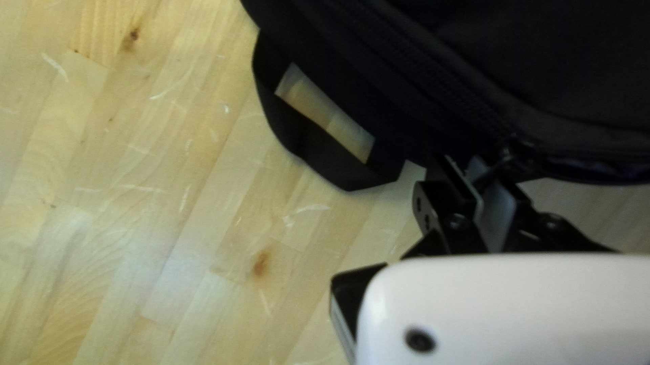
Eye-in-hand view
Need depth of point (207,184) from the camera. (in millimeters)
The camera is 246 millimeters from point (207,184).
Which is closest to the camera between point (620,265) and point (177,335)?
That's point (620,265).
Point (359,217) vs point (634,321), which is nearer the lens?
Point (634,321) is closer to the camera.
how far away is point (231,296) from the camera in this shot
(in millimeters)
Close to 261 millimeters.
